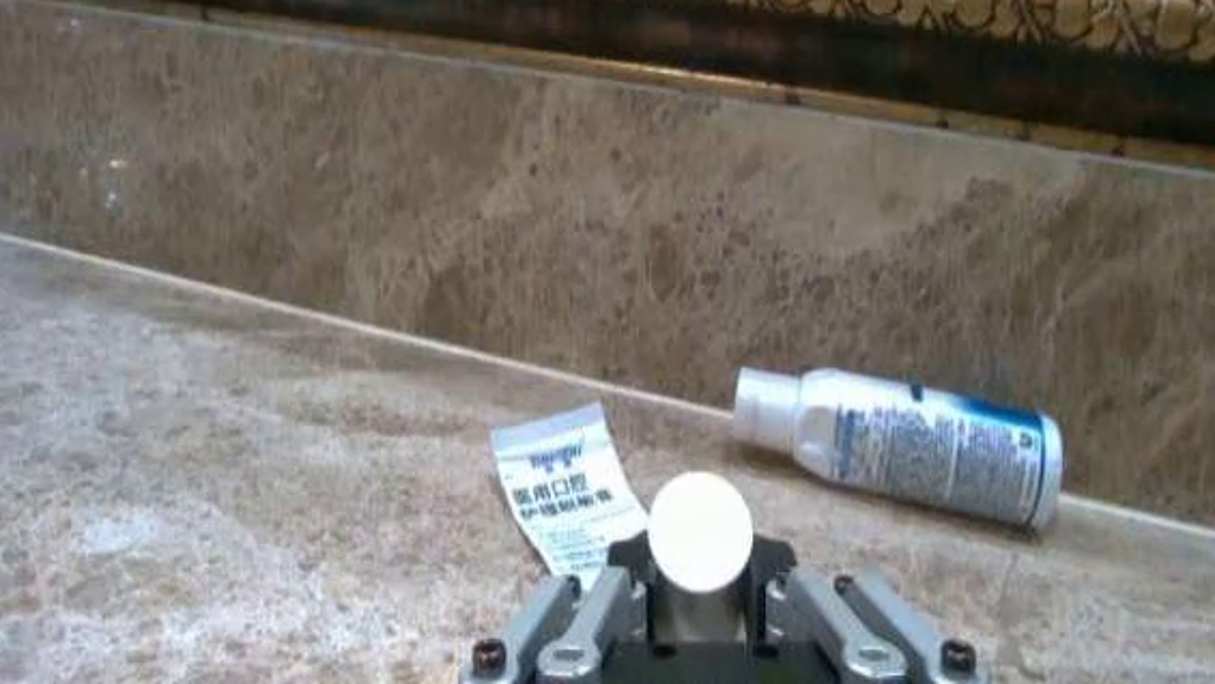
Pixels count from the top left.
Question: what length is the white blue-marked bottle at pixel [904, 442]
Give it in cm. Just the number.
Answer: 14.1

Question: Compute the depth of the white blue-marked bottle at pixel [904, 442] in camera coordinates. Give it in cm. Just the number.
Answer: 30.6

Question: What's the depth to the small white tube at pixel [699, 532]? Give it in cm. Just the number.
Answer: 19.5

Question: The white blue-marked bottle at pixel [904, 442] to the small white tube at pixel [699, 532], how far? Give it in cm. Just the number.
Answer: 14.7

